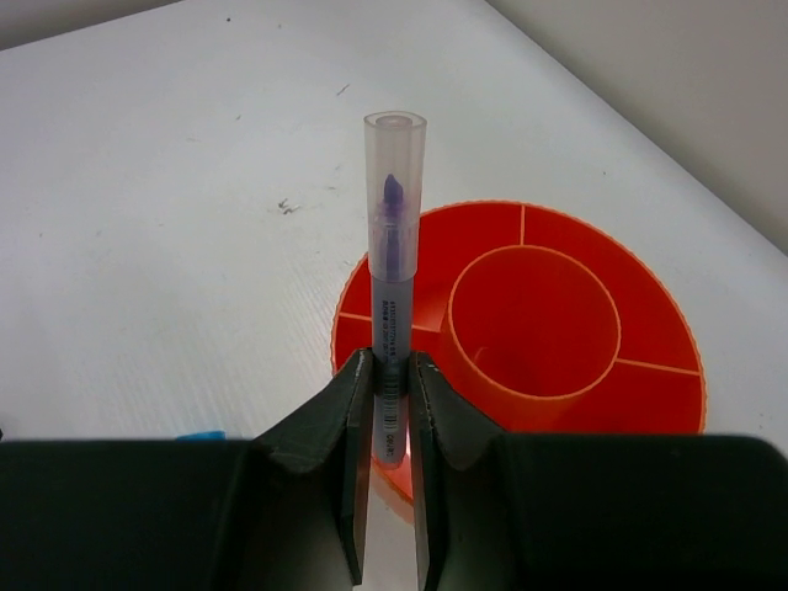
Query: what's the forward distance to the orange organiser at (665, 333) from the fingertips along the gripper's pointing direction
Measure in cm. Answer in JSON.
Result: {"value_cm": 4}
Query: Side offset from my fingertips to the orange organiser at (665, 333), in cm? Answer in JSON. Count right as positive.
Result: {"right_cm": 12}
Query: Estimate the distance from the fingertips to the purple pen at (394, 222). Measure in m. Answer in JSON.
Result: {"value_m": 0.06}
